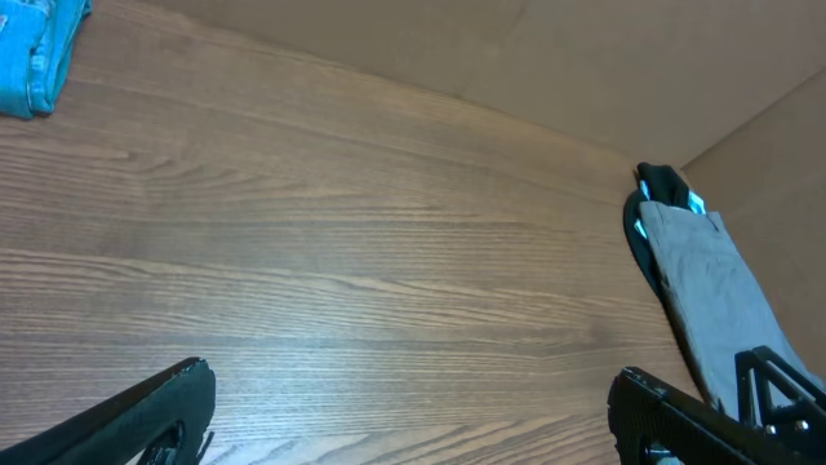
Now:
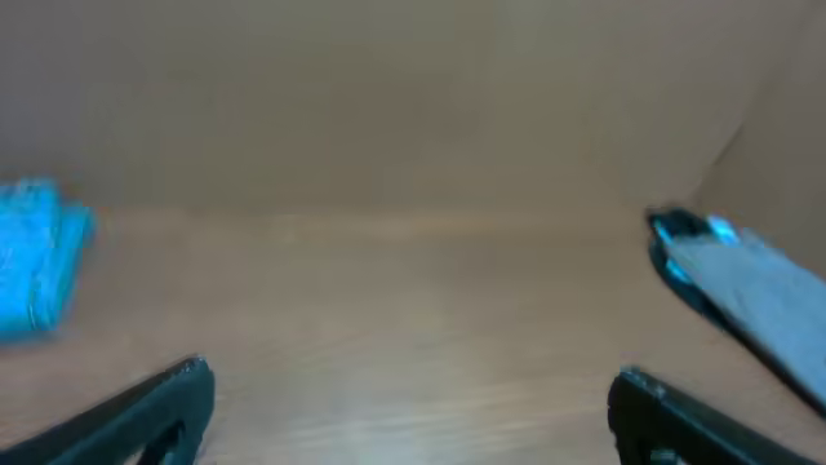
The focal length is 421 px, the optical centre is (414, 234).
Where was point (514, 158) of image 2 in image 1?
[542, 72]
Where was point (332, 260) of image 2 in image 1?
[335, 123]
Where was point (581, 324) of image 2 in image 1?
[541, 252]
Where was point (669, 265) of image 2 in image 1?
[636, 216]
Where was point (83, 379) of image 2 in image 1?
[80, 174]
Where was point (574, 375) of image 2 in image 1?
[520, 293]
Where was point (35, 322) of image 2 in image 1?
[32, 108]
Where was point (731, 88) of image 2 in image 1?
[778, 70]
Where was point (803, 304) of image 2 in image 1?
[727, 289]
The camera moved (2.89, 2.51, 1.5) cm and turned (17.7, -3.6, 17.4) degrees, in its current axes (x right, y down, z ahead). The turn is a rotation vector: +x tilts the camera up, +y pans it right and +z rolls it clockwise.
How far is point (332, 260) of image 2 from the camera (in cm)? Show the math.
In image 1: (335, 123)
Lens distortion: small
With the camera's turn undone = (335, 123) rotated by (-17.7, 3.6, -17.4) degrees = (354, 278)
Shift in x = 354 - 332 = 22 px
Pixels from centre = 354 - 414 = -60 px
Depth = (focal length × move right - pixels from centre × move ahead) / shift = (421 × 2.89 - (-60) × 1.5) / 22 = (1216.69 - (-90)) / 22 = 1306.69 / 22 = 59.4 cm
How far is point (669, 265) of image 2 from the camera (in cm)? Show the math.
In image 1: (636, 216)
Lens distortion: small
With the camera's turn undone = (636, 216) rotated by (-17.7, 3.6, -17.4) degrees = (677, 274)
Shift in y = 274 - 265 = 9 px, too small to triangulate
Depth by eye ≈ 72.9 cm
